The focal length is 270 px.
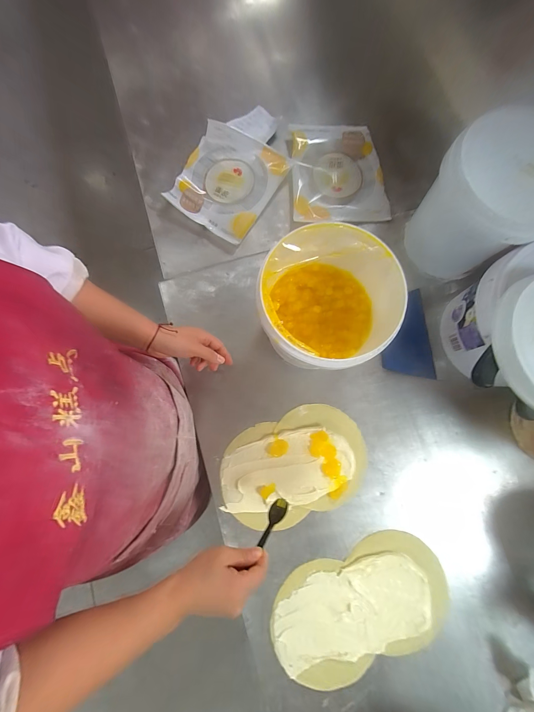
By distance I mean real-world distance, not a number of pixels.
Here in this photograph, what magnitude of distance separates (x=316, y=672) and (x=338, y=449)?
13.37 inches

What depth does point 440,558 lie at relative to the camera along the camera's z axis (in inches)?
18.28

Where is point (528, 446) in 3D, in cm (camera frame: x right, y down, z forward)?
(45.2, 15.6, 47.3)

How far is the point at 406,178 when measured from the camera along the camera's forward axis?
1.851ft

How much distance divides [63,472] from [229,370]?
33.5 cm

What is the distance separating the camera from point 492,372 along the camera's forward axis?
36.2 cm

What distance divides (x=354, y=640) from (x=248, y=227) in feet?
2.478

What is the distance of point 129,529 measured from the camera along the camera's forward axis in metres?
0.318

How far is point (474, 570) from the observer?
46.1cm

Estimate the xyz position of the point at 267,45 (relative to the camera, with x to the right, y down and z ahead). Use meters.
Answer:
(0.001, -0.623, 0.549)

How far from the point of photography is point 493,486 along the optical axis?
0.484m

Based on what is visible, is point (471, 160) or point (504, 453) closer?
point (471, 160)

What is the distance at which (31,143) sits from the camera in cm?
130.8

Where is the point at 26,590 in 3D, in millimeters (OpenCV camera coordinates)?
(-154, 150, 175)

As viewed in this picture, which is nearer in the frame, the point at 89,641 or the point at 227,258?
the point at 89,641

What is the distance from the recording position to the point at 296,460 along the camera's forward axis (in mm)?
490

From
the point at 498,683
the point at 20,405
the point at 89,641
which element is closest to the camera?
the point at 20,405

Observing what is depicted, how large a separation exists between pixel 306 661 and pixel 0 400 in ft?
1.878

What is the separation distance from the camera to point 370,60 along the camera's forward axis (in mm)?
555

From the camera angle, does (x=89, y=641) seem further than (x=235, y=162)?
No

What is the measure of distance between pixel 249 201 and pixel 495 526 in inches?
29.87

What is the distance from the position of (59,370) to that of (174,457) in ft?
0.666

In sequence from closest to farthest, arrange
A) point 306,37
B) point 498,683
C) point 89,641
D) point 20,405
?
point 20,405 < point 89,641 < point 498,683 < point 306,37
